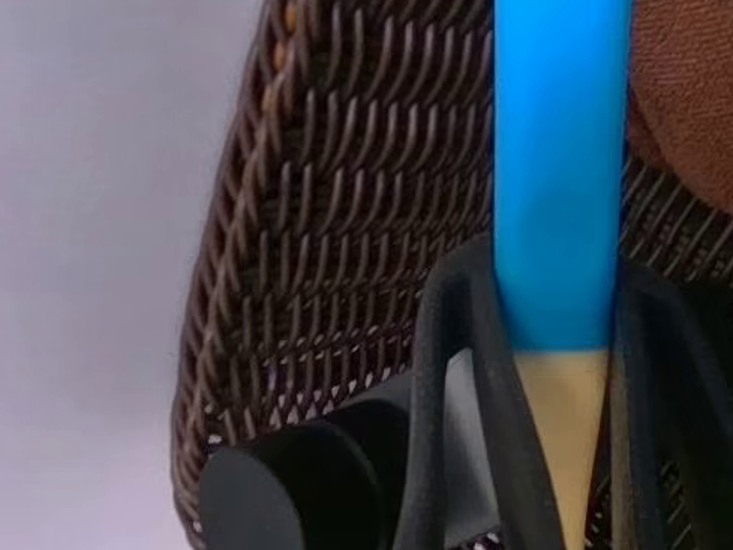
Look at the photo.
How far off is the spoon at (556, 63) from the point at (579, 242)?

2.1 centimetres

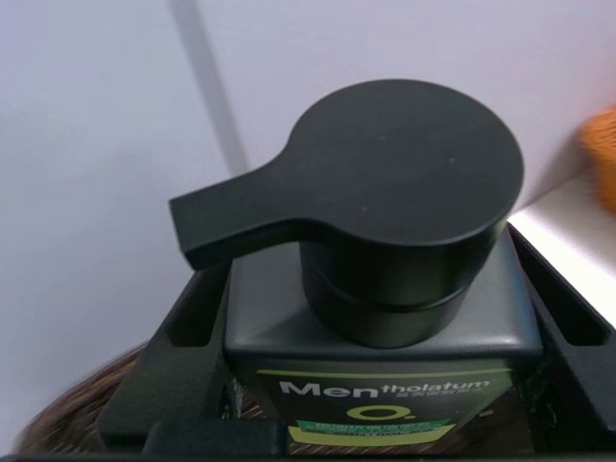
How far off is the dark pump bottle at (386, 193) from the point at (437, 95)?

2.6 centimetres

